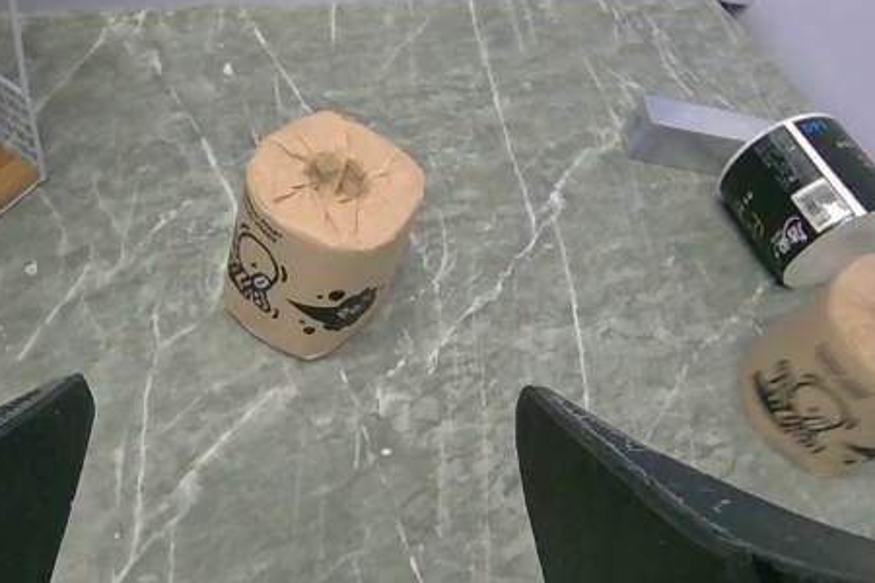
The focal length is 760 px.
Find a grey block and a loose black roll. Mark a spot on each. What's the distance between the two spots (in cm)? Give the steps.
Grey block: at (693, 131), depth ~ 64.9 cm
Loose black roll: at (809, 189), depth ~ 57.0 cm
Difference across the image ~ 8.1 cm
Depth difference = 64.9 - 57.0 = 7.9 cm
Straight-line distance = sqrt(difference across the image**2 + depth difference**2) = sqrt(8.1**2 + 7.9**2) = 11.3 cm
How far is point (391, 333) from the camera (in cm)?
52.2
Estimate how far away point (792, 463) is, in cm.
52.3
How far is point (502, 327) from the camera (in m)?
0.543
